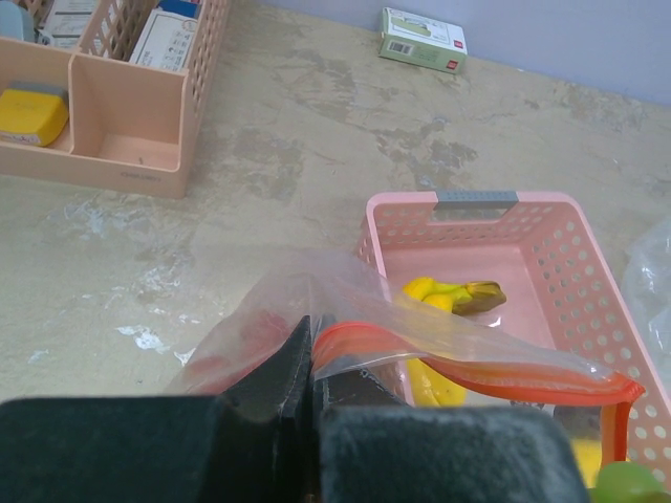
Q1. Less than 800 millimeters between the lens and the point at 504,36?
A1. yep

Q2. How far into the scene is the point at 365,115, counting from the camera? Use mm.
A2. It's about 474 millimeters away.

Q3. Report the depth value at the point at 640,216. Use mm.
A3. Maybe 511 millimeters.

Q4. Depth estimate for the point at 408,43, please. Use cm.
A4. About 50.7 centimeters.

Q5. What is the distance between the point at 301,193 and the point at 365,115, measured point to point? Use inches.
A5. It comes to 5.5 inches.

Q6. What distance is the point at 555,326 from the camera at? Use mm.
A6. Looks like 395 millimeters.

